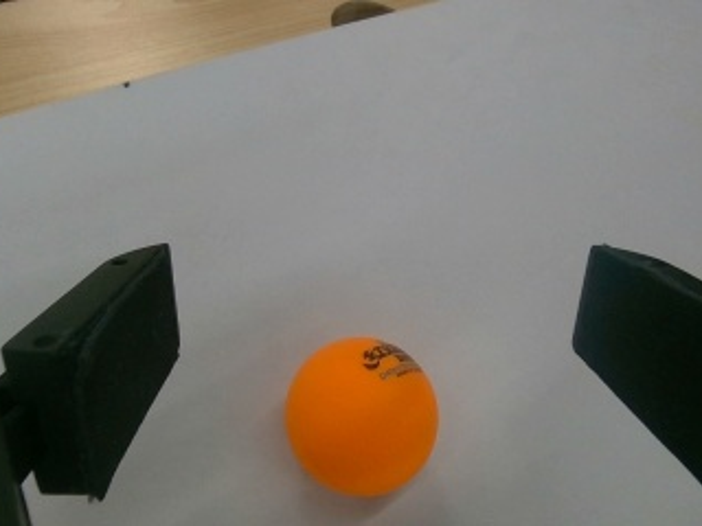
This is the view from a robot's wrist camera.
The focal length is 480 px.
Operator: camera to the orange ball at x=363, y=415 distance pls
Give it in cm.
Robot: 11.2
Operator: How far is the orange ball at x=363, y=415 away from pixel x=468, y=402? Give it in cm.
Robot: 5.9
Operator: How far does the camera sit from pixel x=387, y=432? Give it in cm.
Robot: 11.3
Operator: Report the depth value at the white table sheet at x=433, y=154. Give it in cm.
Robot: 21.0
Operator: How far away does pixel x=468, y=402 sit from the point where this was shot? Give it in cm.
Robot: 15.7
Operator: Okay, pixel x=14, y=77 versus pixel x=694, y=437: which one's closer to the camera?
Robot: pixel x=694, y=437
